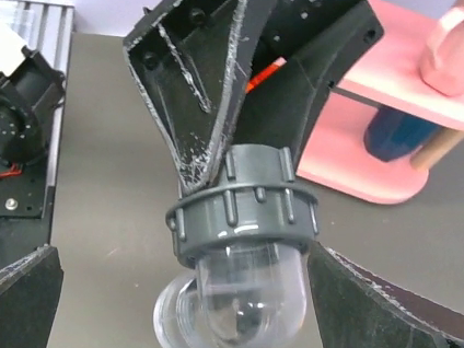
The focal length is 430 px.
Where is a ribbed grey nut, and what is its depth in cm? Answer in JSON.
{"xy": [256, 204], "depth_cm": 16.7}
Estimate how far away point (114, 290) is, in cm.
49.8
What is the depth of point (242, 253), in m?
0.170
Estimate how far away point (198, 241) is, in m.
0.171
